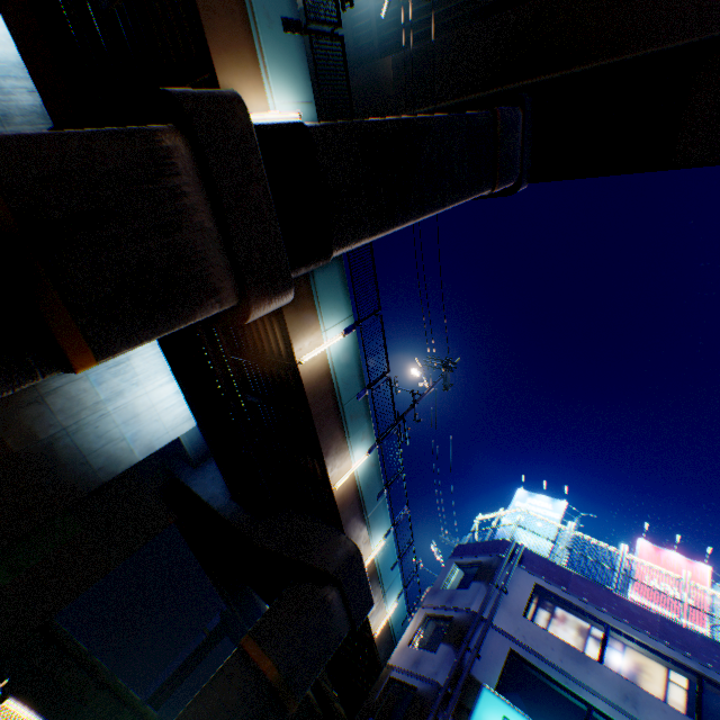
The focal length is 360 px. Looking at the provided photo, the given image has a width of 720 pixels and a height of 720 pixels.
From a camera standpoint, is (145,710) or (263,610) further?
(263,610)

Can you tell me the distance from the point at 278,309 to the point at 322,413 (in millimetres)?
3674

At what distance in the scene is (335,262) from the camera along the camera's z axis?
1046 centimetres

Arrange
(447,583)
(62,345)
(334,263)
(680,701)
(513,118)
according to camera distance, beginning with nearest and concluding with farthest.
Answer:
(62,345), (334,263), (680,701), (513,118), (447,583)

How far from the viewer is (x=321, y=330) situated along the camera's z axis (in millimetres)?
10602

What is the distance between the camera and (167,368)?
16.1 meters

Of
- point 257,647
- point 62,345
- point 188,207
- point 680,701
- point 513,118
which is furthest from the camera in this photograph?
point 513,118

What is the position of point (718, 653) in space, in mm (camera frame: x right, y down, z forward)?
(12854, 10513, 12914)

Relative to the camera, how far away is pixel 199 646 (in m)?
47.5

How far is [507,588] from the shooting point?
51.8ft

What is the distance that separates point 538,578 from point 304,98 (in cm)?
1983

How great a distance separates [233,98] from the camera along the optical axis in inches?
262

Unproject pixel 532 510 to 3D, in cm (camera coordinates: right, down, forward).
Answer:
(983, 855, 2050)

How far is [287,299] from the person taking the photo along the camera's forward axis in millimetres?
8531

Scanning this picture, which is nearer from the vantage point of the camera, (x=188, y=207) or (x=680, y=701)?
(x=188, y=207)

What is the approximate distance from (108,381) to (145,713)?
21.0 m

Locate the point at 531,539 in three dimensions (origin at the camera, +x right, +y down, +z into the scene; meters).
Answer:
(9.03, 9.45, 18.95)

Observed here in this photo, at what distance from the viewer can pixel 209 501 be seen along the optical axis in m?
16.1

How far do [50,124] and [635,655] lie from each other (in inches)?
1100

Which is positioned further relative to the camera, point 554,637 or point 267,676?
point 554,637

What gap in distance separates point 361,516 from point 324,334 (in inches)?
316

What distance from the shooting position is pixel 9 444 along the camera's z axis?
492 inches

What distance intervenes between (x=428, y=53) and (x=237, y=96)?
52.2 ft
